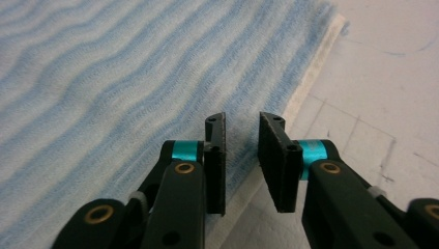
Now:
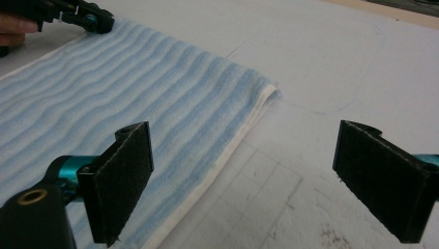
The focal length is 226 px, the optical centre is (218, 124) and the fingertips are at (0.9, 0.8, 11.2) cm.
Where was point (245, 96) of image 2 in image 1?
[303, 30]
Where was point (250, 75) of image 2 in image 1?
[306, 0]
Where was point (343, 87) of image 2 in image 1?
[419, 21]
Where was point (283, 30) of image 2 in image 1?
out of view
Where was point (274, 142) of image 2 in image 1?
[348, 92]
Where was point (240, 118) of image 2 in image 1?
[302, 60]
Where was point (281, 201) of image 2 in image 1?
[373, 171]
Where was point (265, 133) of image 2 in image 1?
[331, 80]
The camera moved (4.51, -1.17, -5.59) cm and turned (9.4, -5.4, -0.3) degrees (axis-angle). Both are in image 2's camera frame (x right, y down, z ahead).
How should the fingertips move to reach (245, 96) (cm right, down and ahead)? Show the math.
In image 1: (303, 30)
Lens distortion: small
Without the rotation = (303, 30) rotated by (-9.4, 5.4, 0.3) degrees = (323, 69)
Shift in x = 323 − 245 = 78 px
Pixels from centre = 323 − 218 = 105 px
Depth = (focal length × move right − pixels from centre × move ahead) / shift = (226 × 4.51 − 105 × (-5.59)) / 78 = (1019.26 − (-586.95)) / 78 = 1606.21 / 78 = 20.6 cm
Right of the camera = (x − centre x) × depth / focal length = (245 − 218) × 20.6 / 226 = 2.5 cm
Down from the camera = (y − centre y) × depth / focal length = (96 − 124) × 20.6 / 226 = -2.6 cm
Offset = (right, down, depth) − fingertips = (2.5, -2.6, 20.6) − (0.9, 0.8, 11.2) = (1.6, -3.4, 9.4) cm
If I closed now, would that point be between the fingertips? no
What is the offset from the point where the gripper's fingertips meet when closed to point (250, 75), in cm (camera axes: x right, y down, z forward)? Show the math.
In image 1: (306, 0)
Lens distortion: small
Without the rotation = (306, 0) rotated by (-9.4, 5.4, 0.3) degrees = (325, 41)
Shift in x = 325 − 250 = 75 px
Pixels from centre = 325 − 218 = 107 px
Depth = (focal length × move right − pixels from centre × move ahead) / shift = (226 × 4.51 − 107 × (-5.59)) / 75 = (1019.26 − (-598.13)) / 75 = 1617.39 / 75 = 21.6 cm
Right of the camera = (x − centre x) × depth / focal length = (250 − 218) × 21.6 / 226 = 3.1 cm
Down from the camera = (y − centre y) × depth / focal length = (75 − 124) × 21.6 / 226 = -4.7 cm
Offset = (right, down, depth) − fingertips = (3.1, -4.7, 21.6) − (0.9, 0.8, 11.2) = (2.2, -5.5, 10.4) cm
If I closed now, would that point be between the fingertips? no
